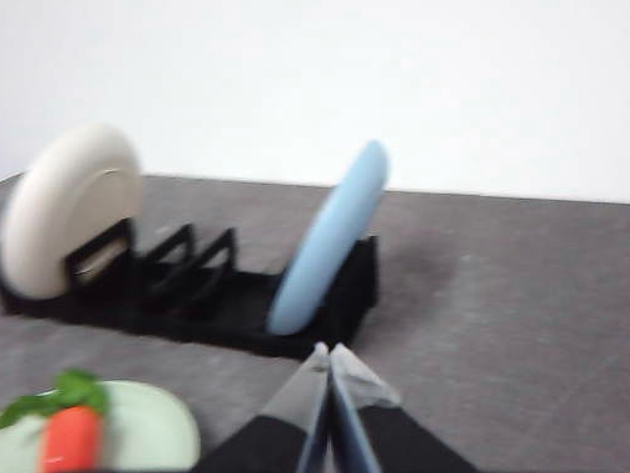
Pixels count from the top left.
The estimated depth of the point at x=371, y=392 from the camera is 10.5 centimeters.
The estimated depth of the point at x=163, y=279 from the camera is 62.3 centimeters.
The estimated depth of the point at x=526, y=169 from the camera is 76.3 centimeters.
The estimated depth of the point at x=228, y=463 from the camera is 8.0 centimeters.
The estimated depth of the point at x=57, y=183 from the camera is 52.1 centimeters.
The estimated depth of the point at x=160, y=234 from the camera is 78.0 centimeters.
